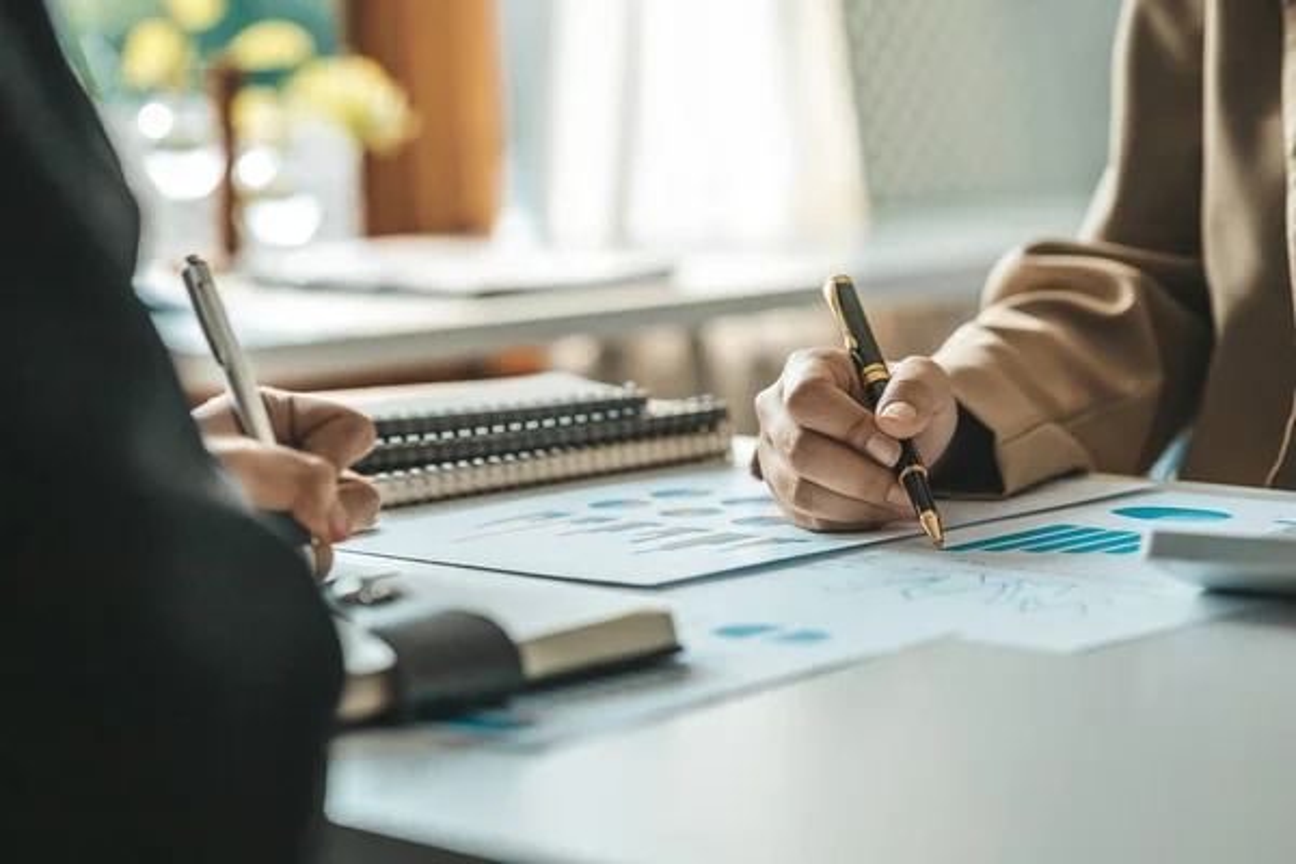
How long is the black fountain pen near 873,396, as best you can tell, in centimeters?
My estimate is 13.0 centimeters.
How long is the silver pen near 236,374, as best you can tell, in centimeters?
My estimate is 13.4 centimeters.
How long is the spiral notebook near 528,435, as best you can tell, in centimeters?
My estimate is 19.3 centimeters.
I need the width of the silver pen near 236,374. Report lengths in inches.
0.4 inches wide.
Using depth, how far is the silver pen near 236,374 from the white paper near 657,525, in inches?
I'd say 8.7 inches.
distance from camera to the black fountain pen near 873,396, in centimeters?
Roughly 134.3 centimeters from the viewpoint.
